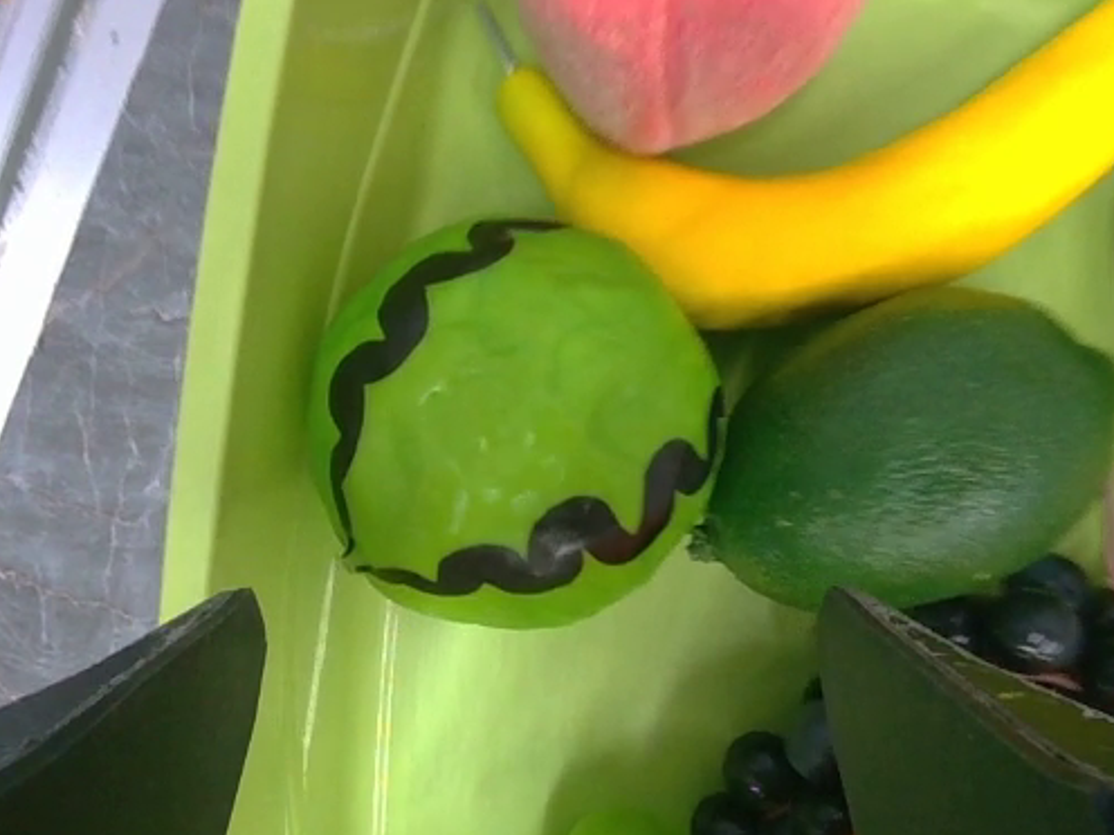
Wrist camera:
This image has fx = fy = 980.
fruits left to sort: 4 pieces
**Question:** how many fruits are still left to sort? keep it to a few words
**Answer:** 4 pieces left

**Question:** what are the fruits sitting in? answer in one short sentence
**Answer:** they're sitting in a light green plastic bin.

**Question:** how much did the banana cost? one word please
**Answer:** unknown

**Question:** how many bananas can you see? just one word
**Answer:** one

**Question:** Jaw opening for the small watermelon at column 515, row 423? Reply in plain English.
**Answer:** The small watermelon at column 515, row 423 is approximately 7.5 centimeters in width.

